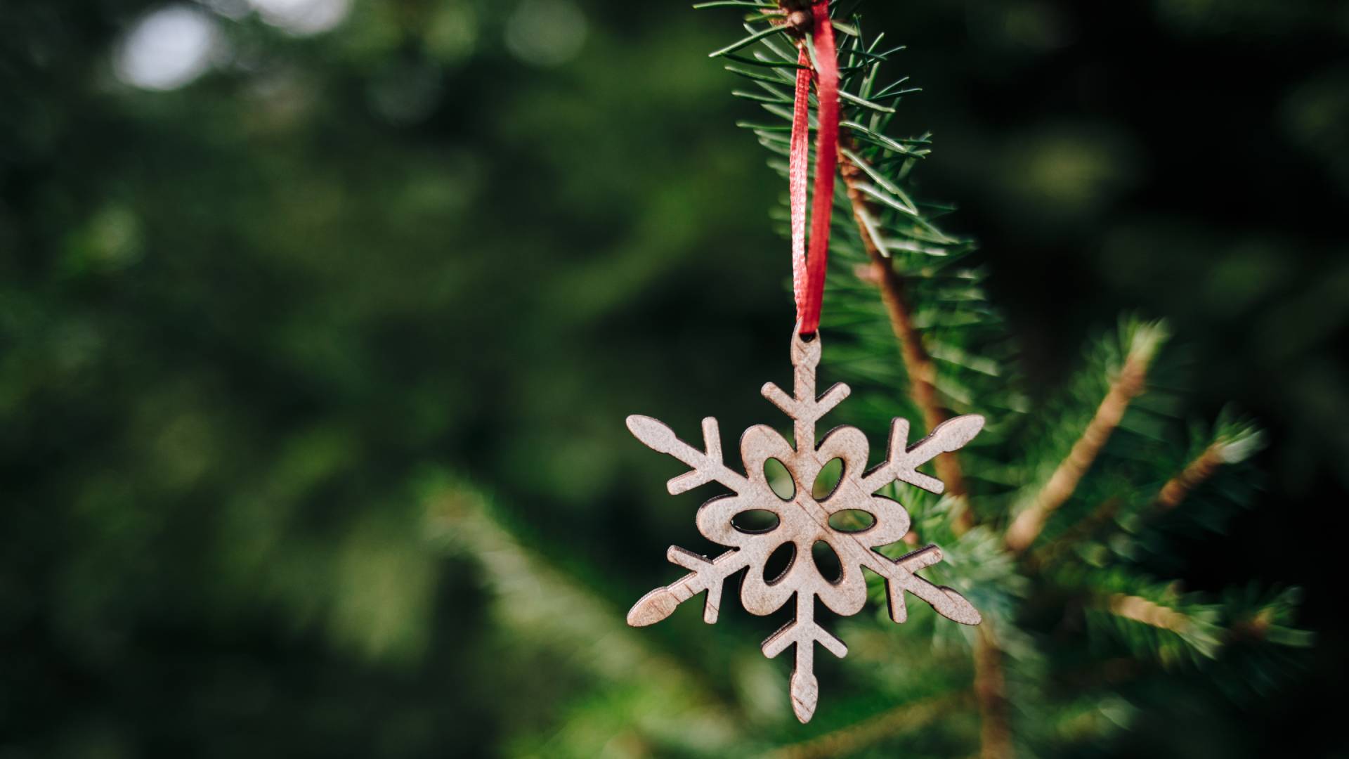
**Guess the length of the wooden snowflake ornament.**
My estimate is 7.8 cm.

**What's the depth to the wooden snowflake ornament?**
Roughly 18.5 cm.

**What's the camera depth reading for the thin twig seen at (947, 462)?**
21.5 cm, roughly.

